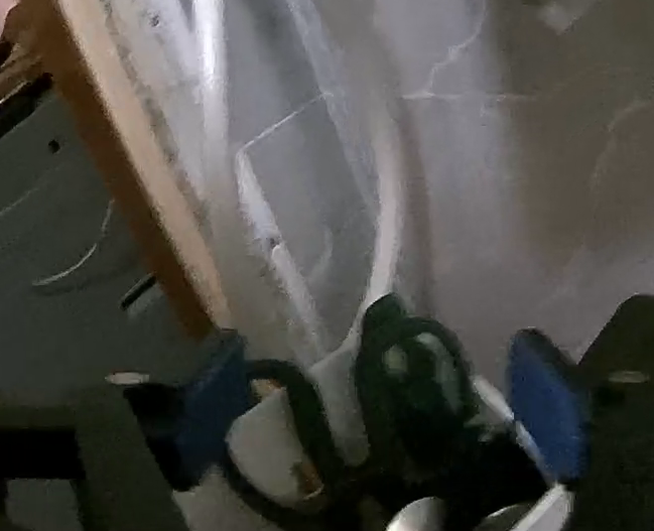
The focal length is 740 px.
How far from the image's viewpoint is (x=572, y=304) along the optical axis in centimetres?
53.7

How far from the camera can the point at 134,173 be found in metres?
0.576

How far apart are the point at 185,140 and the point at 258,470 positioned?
34.0 centimetres

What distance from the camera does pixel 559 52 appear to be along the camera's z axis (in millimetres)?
409

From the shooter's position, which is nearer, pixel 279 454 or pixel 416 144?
pixel 279 454

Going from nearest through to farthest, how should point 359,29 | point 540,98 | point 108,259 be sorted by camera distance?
point 540,98 < point 359,29 < point 108,259

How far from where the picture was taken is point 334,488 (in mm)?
244

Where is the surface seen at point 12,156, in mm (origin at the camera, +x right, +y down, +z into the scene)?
(-377, -119, 829)

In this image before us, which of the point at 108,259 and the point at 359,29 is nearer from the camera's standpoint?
the point at 359,29

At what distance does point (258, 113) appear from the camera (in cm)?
55.9

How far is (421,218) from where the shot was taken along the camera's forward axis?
606 mm

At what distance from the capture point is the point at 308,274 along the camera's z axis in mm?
627

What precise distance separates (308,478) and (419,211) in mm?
377

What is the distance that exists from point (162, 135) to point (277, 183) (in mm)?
103

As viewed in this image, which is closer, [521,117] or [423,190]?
[521,117]

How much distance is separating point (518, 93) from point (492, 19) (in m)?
0.051

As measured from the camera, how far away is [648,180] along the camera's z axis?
419 millimetres

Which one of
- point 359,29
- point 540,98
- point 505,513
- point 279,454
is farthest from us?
point 359,29

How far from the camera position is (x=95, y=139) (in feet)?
1.965

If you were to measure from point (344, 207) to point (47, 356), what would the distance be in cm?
48.4

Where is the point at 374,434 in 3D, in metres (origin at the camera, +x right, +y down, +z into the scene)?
(0.015, 0.055, 0.239)

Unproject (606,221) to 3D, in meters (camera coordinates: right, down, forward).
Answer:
(0.182, -0.026, 0.463)

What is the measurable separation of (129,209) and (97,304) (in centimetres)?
33.5
